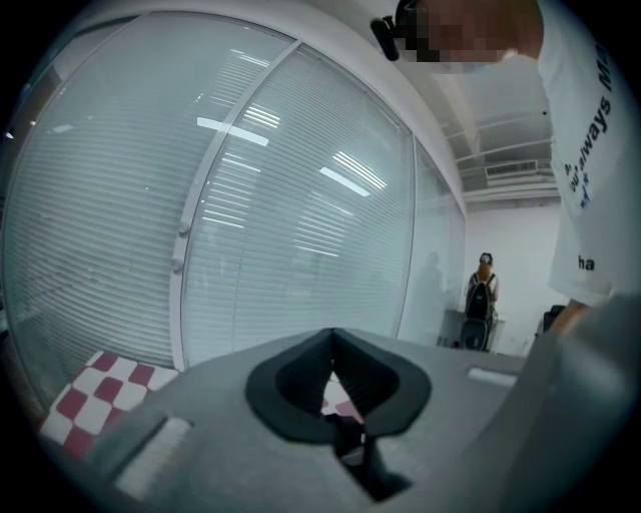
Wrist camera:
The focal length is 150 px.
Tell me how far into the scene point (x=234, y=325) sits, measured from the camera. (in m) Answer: Looks like 0.405 m.
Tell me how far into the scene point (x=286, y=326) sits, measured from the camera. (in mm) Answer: Point (x=286, y=326) sits about 501 mm away.
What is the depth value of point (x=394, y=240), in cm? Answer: Looks like 85.5 cm.
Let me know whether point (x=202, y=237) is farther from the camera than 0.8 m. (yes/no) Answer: no
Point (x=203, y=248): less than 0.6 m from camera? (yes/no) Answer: yes
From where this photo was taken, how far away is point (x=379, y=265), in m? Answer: Roughly 0.775 m from the viewpoint.
